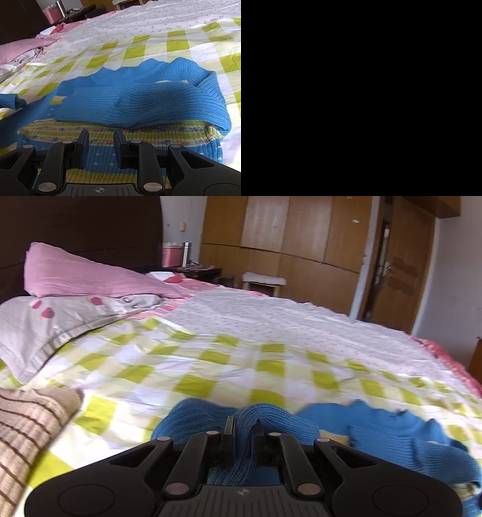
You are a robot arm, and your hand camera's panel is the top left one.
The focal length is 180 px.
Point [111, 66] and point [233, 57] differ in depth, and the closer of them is point [233, 57].
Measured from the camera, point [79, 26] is 1175 millimeters away.
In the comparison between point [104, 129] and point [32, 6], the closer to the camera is point [104, 129].
